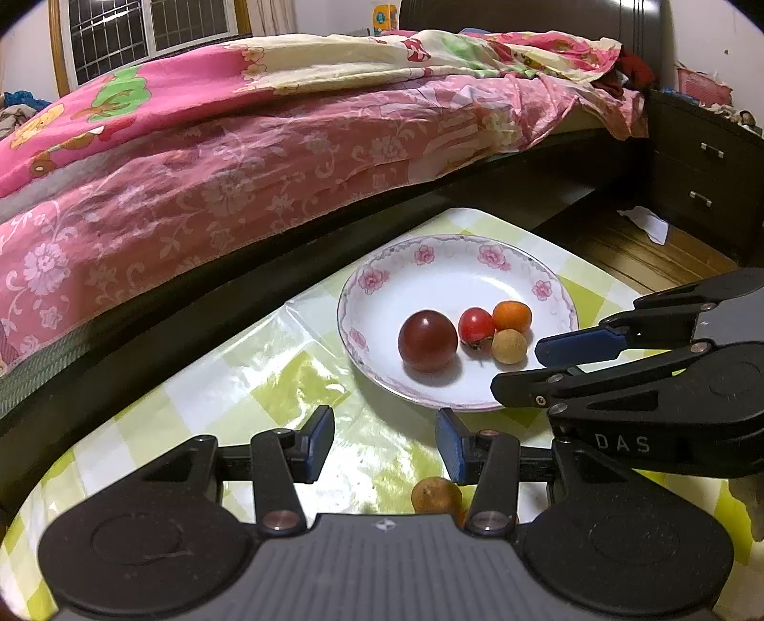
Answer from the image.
Q1. Suppose the picture is drawn on a screen starting at its bottom row. Which shows up first, the brown fruit @ 436,496 or the tan longan?
A1. the brown fruit

Q2. Of the right or left border of the picture, which does the tan longan sit nearer to?
A2. right

Q3. Poking the tan longan so it moves toward the image's vertical centre line: left or right side?
A3. right

Q4. Would shoving the orange fruit @ 512,316 leftward bring it closer to the middle of the picture?
A4. yes

